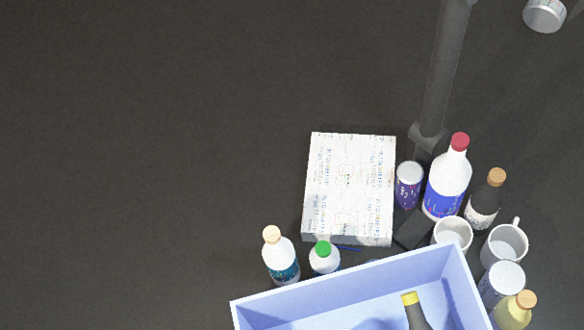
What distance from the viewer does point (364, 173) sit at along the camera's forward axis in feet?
4.163

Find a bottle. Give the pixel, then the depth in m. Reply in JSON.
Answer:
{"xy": [324, 259], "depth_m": 1.101}

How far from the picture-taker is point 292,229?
1.287m

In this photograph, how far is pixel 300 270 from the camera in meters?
1.243

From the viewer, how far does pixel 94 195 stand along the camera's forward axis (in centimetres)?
137.4

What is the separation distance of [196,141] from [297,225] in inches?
12.63

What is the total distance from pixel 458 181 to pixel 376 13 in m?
0.622

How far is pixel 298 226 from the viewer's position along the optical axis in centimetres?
128.9

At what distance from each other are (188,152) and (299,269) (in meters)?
0.394

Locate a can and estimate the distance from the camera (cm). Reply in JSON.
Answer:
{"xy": [501, 282], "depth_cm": 107.8}

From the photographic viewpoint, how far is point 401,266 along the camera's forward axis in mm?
1047

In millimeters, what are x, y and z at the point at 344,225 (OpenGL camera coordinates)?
(108, -124, -1219)

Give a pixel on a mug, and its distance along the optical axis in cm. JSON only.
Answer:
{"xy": [504, 244], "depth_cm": 121.8}

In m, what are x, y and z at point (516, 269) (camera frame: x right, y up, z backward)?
(0.416, -0.195, -1.086)

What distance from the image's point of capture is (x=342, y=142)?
1.309m

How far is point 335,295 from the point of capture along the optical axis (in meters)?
1.107
